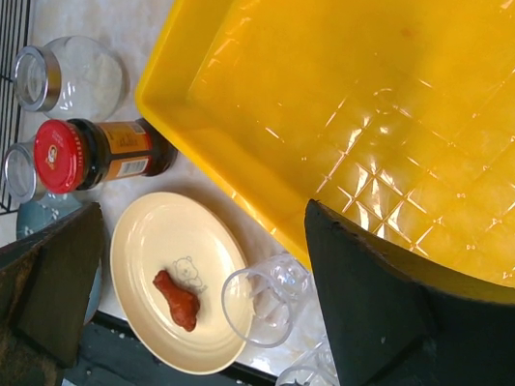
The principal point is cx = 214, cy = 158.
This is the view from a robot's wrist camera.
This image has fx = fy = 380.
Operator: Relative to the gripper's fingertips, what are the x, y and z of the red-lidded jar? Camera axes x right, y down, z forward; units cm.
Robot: (-10.8, -2.3, 16.8)
